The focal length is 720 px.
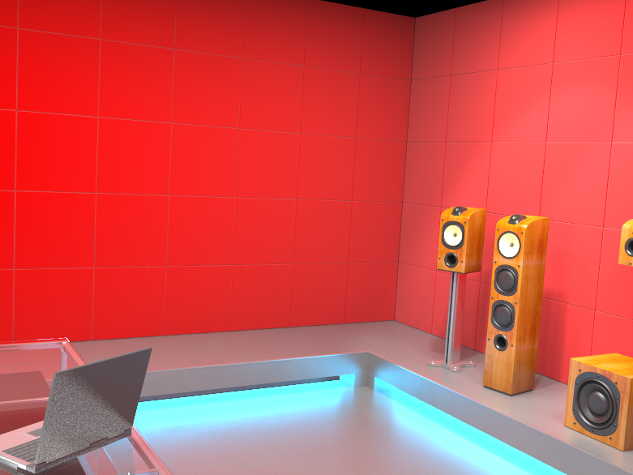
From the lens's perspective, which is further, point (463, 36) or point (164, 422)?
point (463, 36)

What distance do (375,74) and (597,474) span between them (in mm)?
3468

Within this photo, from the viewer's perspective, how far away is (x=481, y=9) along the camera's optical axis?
516cm

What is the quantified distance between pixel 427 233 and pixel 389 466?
2.39m

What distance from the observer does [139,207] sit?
4.91 meters

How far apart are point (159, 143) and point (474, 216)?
2.17m

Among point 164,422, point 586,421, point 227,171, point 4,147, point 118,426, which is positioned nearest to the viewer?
point 118,426

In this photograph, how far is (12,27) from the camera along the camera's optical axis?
4.39 metres

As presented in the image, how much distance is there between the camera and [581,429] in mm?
3639

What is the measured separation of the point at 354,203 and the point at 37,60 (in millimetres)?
2552

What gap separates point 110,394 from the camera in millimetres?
1975

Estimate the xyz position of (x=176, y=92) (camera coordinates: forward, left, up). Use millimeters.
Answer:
(4937, 965, 1001)

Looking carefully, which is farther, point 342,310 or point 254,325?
point 342,310

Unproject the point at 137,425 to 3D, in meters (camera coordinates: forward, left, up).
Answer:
(4.05, 1.01, -1.06)

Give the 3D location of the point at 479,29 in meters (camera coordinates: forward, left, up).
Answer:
(5.18, -1.17, 1.50)

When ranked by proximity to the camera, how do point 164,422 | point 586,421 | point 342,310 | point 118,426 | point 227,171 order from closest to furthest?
point 118,426, point 586,421, point 164,422, point 227,171, point 342,310

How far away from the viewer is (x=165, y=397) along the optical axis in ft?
14.8

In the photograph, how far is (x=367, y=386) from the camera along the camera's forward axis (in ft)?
16.5

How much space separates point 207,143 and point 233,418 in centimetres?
195

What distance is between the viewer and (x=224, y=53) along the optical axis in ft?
16.7

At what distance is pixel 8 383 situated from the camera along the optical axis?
2533mm

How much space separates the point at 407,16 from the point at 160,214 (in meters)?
2.56
